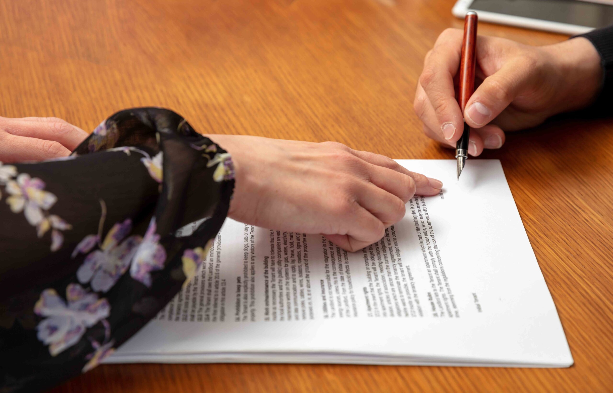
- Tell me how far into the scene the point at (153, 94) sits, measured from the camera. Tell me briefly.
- I'd say 21.0in.
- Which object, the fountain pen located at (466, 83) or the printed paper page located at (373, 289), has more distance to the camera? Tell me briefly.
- The fountain pen.
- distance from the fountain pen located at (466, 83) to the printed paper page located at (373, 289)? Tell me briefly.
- They're about 6.8in apart.
